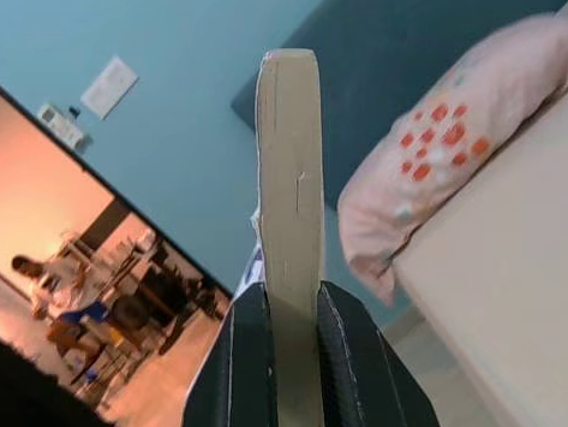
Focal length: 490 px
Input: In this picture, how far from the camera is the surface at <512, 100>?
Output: 89.3 centimetres
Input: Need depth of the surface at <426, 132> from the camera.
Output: 100.5 centimetres
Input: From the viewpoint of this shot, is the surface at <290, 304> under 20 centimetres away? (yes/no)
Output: yes
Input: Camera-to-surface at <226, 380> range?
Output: 7.2 centimetres
